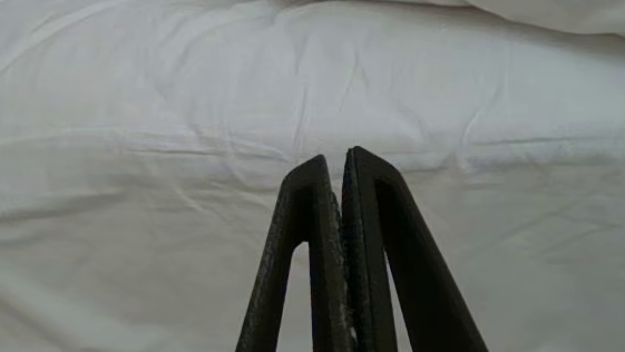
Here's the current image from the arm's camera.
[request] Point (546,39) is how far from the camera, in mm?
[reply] 489 mm
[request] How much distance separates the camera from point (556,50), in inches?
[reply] 19.1 in
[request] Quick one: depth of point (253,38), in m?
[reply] 0.533 m
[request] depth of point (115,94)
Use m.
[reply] 0.509 m
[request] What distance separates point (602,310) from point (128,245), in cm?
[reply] 34.4 cm
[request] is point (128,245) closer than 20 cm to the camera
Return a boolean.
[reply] false
